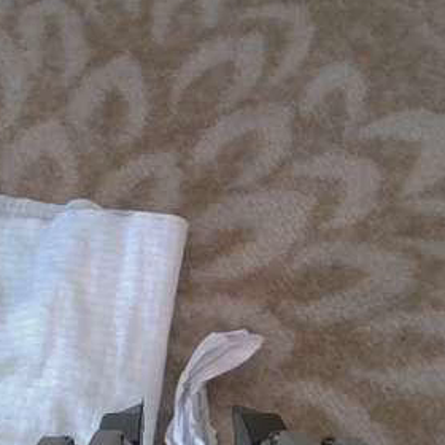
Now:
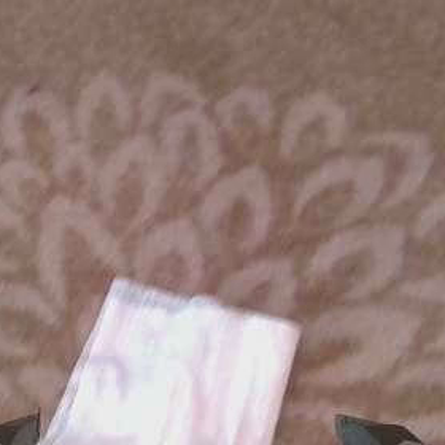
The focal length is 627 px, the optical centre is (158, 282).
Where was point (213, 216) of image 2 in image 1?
[85, 114]
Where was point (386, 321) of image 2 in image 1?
[279, 205]
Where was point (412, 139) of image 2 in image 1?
[291, 11]
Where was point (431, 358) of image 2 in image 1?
[328, 237]
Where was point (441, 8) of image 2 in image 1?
out of view
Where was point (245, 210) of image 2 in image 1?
[119, 103]
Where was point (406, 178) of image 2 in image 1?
[288, 53]
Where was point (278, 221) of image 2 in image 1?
[156, 111]
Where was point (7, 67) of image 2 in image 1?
out of view
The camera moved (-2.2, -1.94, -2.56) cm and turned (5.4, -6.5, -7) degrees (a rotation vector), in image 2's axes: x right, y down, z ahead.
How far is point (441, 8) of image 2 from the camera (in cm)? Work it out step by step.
Same point in image 1: out of view, so can't triangulate
Estimated depth ≈ 41.1 cm
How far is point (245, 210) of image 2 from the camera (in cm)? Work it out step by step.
Same point in image 1: (119, 103)
Lens distortion: small
With the camera's turn undone = (119, 103) rotated by (-5.4, 6.5, 7) degrees = (208, 166)
Disparity in y = 166 − 210 = -44 px
Pixels from centre = 166 − 282 = -116 px
Depth = (focal length × move down − pixels from centre × move ahead) / disparity = (627 × (-1.94) − (-116) × (-2.56)) / (-44) = (-1216.38 − 296.96) / (-44) = -1513.34 / (-44) = 34.4 cm
